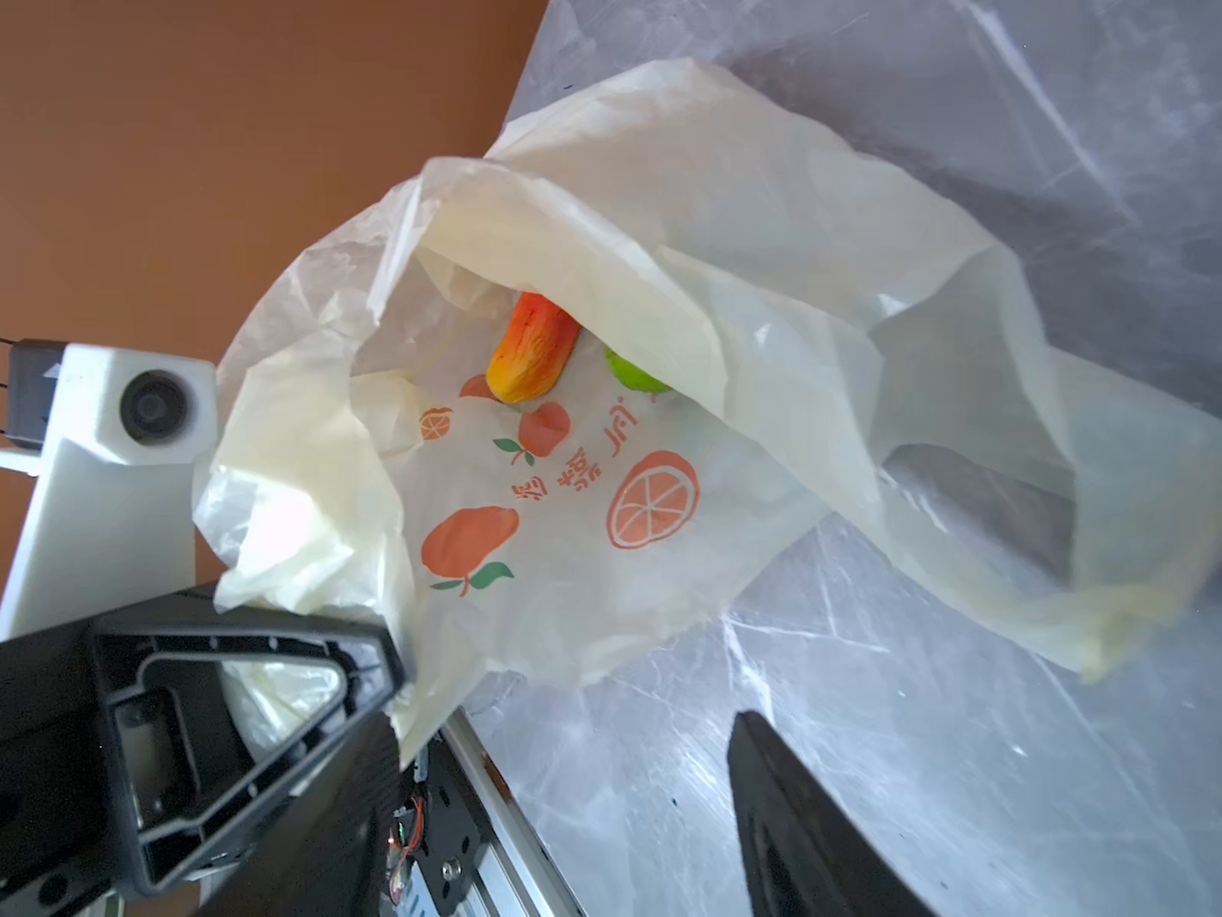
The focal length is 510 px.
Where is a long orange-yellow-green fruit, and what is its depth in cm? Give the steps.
Pixel: (534, 351)
Endpoints: (503, 339), (564, 368)
Span in the image = sqrt((564 - 503)^2 + (368 - 339)^2) = 68 px
Physical span ≈ 4.8 cm
Depth = focal length * physical span / span in the image = 510 * 4.8 / 68 = 36.0 cm
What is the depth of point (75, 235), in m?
0.420
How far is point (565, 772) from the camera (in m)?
0.310
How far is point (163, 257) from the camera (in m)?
0.458
